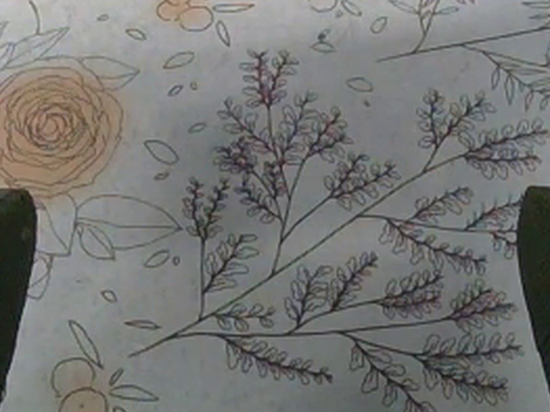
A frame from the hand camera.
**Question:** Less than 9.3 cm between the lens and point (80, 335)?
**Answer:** no

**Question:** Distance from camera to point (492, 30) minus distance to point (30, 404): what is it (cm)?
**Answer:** about 4.1 cm

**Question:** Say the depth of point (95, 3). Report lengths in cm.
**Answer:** about 22.6 cm

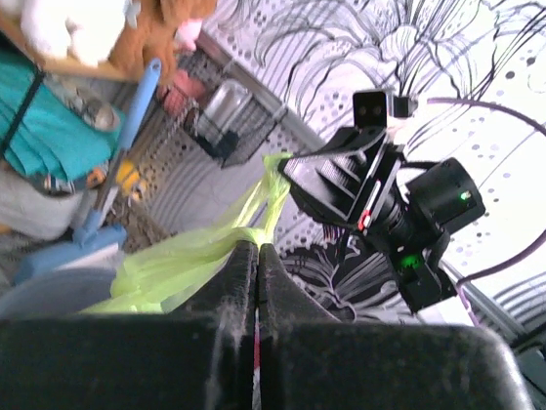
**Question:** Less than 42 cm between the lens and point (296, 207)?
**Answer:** no

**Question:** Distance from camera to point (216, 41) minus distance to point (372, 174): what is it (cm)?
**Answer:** about 54.7 cm

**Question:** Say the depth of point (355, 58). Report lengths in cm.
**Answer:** about 78.9 cm

